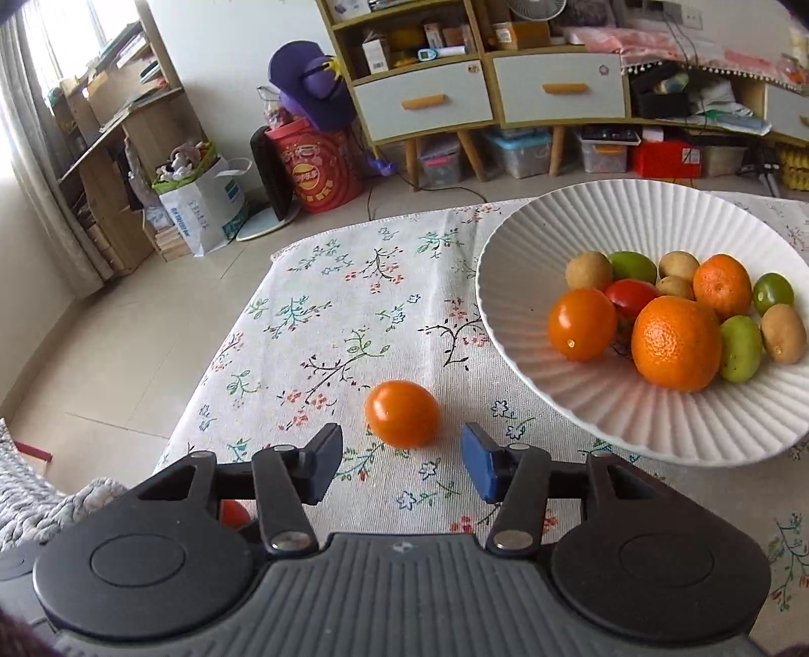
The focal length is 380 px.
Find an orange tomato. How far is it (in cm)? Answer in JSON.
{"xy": [403, 414], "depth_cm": 14.7}
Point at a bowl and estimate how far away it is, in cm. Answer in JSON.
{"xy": [512, 316], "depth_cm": 17.1}
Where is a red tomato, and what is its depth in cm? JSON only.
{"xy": [630, 295], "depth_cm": 15.5}
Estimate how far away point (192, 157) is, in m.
1.138
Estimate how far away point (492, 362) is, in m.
0.198
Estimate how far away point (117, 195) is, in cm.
144.2
